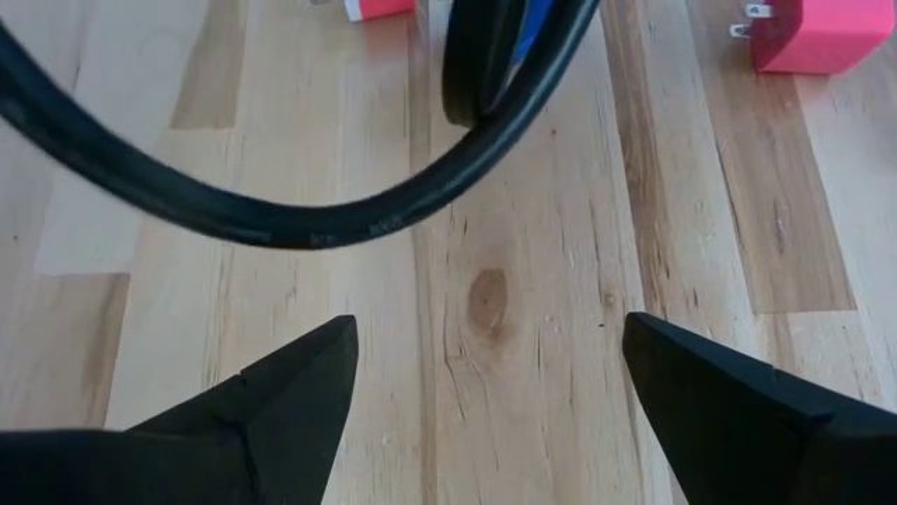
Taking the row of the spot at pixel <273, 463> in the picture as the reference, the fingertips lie above it.
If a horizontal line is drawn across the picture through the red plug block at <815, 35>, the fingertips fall below it.
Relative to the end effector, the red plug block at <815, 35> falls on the right.
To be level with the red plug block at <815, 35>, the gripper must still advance 118mm.
